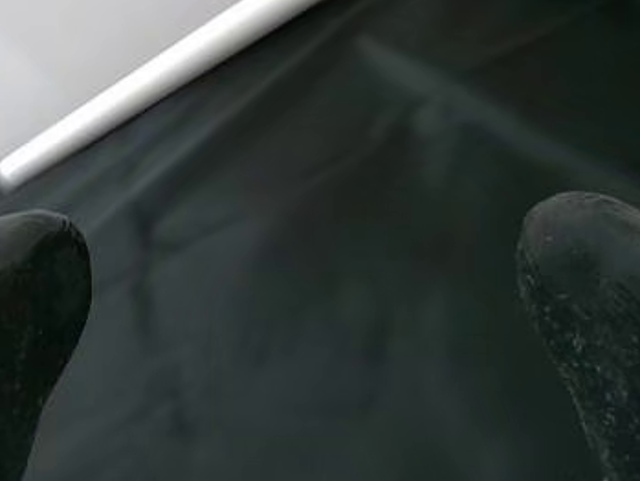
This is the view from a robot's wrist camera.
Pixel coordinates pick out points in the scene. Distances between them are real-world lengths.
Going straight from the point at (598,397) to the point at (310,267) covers 29.4 centimeters.
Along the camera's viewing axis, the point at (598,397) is 9.0 centimeters out.
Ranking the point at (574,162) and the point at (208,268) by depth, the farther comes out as the point at (208,268).
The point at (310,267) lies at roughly 38.1 centimeters from the camera.
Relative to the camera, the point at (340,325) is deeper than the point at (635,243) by 25.5 centimeters.
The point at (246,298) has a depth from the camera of 38.3 centimeters.
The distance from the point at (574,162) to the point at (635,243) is 28.7 centimeters.
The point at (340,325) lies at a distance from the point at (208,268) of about 11.5 centimeters.
